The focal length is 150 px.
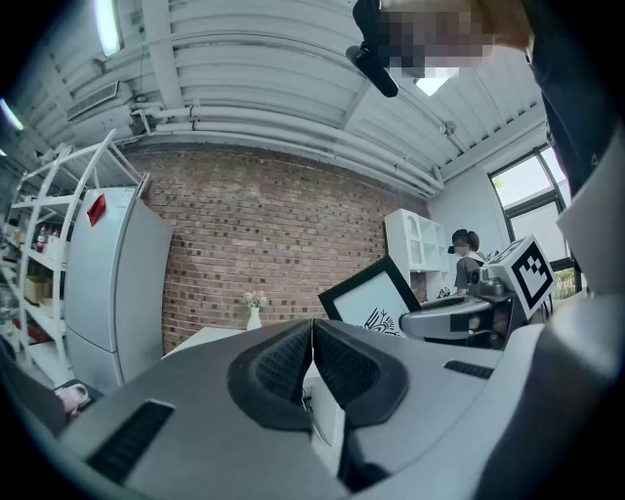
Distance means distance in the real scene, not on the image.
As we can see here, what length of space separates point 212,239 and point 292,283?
2.654 ft

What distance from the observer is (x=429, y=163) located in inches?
82.43

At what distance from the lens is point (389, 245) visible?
5.605 feet

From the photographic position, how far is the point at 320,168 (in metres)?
1.748

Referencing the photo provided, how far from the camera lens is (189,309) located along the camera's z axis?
952 millimetres

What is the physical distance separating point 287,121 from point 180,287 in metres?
1.811

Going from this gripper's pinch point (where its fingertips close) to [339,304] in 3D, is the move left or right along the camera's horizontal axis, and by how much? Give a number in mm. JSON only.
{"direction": "right", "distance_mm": 27}

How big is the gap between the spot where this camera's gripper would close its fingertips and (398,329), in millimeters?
123

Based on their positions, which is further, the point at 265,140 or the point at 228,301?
the point at 265,140

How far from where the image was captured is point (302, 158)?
169.3cm

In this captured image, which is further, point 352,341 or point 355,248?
point 355,248

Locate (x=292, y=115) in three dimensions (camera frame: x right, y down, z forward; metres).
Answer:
(-0.250, -1.601, 1.449)

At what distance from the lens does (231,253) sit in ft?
3.866

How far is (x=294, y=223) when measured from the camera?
1.444 meters

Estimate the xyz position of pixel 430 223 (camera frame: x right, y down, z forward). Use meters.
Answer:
(1.699, -0.344, 1.810)

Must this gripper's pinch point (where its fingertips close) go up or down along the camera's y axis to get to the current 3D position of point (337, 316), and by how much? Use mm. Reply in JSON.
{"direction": "down", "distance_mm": 38}

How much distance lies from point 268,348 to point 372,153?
2.188m

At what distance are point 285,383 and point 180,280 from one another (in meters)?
1.434

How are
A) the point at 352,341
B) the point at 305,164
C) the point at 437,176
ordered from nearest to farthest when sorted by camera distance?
the point at 352,341
the point at 305,164
the point at 437,176

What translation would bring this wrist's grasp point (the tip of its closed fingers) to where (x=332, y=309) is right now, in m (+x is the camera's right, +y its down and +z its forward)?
(0.018, 0.029, 0.076)

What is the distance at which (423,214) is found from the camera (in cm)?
234.8

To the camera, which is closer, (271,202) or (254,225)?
(254,225)

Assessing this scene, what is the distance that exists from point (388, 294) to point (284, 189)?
5.018 ft

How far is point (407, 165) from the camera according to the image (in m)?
1.706

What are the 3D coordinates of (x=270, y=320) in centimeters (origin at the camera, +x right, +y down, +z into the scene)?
(-35.6, 62.9, 115.6)

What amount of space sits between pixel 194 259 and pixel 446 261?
318.8cm

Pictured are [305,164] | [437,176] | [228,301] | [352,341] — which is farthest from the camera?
[437,176]
